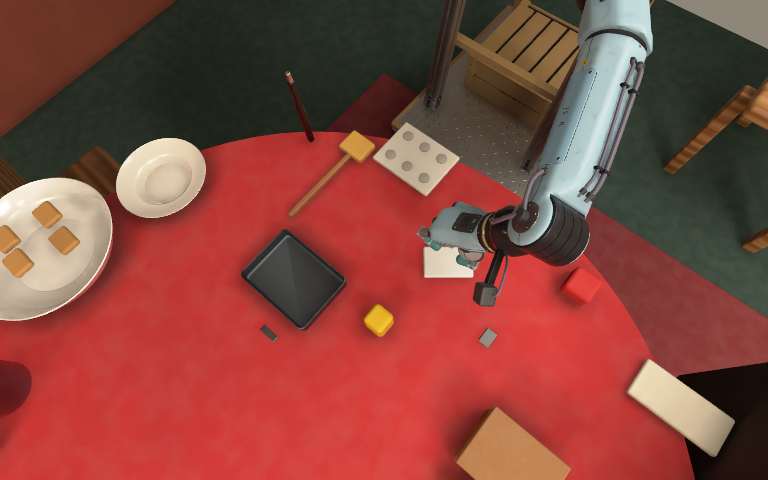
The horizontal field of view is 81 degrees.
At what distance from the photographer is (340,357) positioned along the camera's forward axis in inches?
30.63

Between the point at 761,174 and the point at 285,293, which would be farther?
the point at 761,174

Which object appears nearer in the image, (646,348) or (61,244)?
(646,348)

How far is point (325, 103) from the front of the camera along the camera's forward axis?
6.301ft

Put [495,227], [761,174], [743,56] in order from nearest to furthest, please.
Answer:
[495,227] → [761,174] → [743,56]

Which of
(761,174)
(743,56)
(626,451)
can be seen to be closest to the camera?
(626,451)

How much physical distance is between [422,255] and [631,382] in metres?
0.403

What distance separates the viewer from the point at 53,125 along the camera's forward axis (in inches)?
76.86

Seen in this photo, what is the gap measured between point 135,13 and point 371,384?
215.7 centimetres

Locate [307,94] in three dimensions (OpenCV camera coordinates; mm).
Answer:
(-331, -629, 1943)

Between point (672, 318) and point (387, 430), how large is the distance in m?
1.237

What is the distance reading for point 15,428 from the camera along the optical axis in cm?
76.3

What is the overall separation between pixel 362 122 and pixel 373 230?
1.103 metres

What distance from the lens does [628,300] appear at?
1.538 metres

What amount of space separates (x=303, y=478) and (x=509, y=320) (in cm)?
42.7

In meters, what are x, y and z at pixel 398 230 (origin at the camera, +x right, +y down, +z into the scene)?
(0.028, -0.018, 0.859)

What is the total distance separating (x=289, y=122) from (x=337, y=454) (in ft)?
4.847

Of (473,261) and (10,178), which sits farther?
(10,178)

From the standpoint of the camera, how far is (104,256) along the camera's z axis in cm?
80.9

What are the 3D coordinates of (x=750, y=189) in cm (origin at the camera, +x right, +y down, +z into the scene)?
(136.8, -18.9, 167.8)

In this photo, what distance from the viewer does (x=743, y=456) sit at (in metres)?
0.645

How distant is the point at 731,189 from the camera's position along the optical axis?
1682mm

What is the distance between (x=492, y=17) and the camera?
6.715ft
